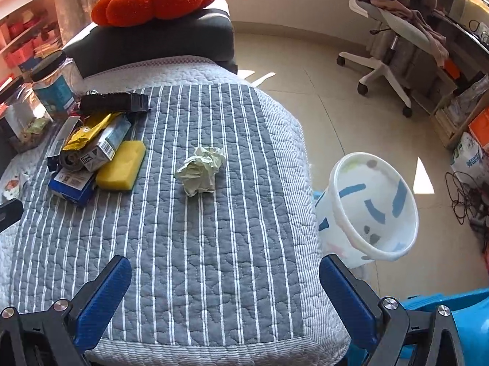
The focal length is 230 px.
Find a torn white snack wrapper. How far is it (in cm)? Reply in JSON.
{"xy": [197, 172], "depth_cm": 29.4}
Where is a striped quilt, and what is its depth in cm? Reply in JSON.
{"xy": [225, 297], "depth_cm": 25.9}
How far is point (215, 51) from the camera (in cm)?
52.5
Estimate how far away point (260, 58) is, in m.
1.071
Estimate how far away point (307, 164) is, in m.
0.389
